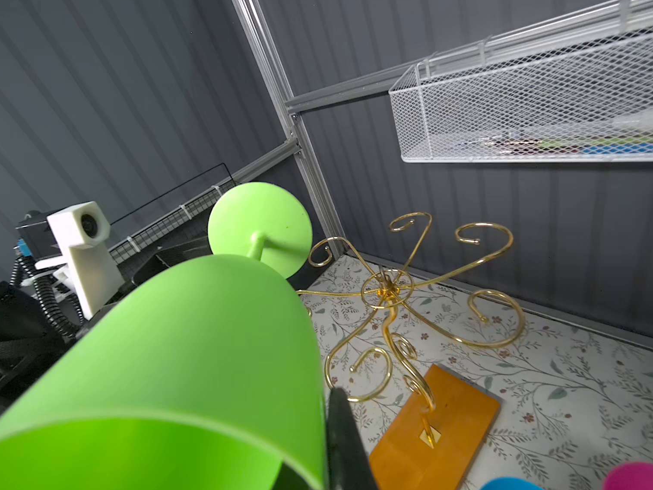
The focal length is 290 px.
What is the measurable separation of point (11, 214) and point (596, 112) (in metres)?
0.879

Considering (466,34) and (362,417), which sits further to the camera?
(362,417)

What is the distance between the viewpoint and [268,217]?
204 mm

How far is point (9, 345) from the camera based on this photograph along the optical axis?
23.8 centimetres

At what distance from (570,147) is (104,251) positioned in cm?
49.0

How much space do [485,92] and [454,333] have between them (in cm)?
43.6

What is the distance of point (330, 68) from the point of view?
648 millimetres

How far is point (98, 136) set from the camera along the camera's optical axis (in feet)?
1.869

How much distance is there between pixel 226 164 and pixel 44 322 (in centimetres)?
55.1

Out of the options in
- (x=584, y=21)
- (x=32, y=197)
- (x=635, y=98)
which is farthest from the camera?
(x=32, y=197)

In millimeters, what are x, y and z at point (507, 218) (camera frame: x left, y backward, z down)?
(-345, -555, -47)

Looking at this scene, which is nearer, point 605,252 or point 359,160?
point 605,252

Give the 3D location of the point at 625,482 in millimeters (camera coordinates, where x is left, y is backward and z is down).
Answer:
(-266, -262, 197)

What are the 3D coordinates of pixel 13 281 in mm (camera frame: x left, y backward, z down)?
(273, -253, 30)

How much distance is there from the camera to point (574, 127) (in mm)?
332

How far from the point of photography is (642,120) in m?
0.292

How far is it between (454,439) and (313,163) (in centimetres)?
70.6

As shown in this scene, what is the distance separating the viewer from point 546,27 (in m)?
0.348

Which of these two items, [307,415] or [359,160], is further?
[359,160]

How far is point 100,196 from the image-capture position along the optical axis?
0.590 metres

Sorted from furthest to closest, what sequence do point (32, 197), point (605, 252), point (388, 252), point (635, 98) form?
1. point (388, 252)
2. point (32, 197)
3. point (605, 252)
4. point (635, 98)

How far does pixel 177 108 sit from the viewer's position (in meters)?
0.650

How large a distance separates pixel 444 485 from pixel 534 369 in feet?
0.787
